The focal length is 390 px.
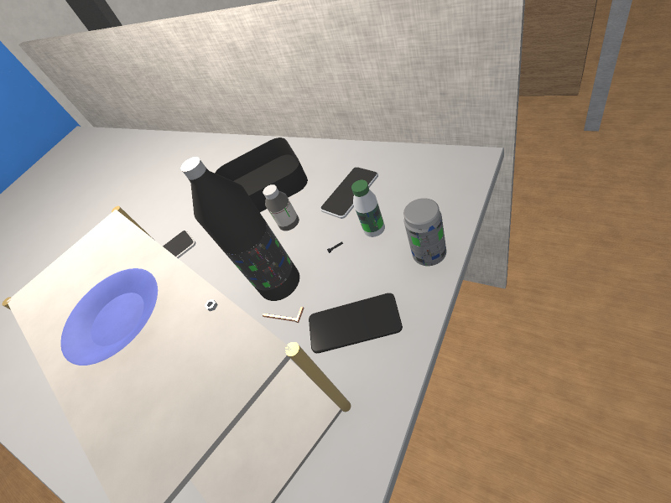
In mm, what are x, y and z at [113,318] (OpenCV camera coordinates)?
(-308, 93, 541)

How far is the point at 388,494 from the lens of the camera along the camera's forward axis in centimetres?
51.8

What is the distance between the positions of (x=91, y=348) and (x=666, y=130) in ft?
6.586

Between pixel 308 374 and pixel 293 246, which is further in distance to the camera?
pixel 293 246

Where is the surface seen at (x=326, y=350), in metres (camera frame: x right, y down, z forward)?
(-0.015, 0.165, 0.654)

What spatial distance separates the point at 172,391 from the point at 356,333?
30.5 centimetres

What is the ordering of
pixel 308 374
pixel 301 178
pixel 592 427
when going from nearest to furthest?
pixel 308 374, pixel 301 178, pixel 592 427

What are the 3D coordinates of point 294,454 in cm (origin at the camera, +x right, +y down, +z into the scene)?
(-5.9, 29.4, 56.4)

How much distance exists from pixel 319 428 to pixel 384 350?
0.155m

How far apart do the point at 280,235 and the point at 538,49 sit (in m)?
1.569

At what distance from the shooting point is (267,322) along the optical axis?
73.1cm

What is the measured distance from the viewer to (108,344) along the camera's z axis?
515 millimetres

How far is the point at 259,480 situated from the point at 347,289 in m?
0.332

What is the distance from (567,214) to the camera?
144.0cm

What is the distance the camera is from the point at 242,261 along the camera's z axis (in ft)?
2.156

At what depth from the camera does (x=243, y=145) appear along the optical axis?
1.135 meters

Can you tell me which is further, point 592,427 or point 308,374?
point 592,427

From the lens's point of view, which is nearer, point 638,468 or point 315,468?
point 315,468

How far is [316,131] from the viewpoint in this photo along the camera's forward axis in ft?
3.647

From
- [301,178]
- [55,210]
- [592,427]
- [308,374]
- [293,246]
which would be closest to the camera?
[308,374]

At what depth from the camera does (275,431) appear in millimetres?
593

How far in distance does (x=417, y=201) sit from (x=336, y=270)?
21.3cm

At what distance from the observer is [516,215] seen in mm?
1503
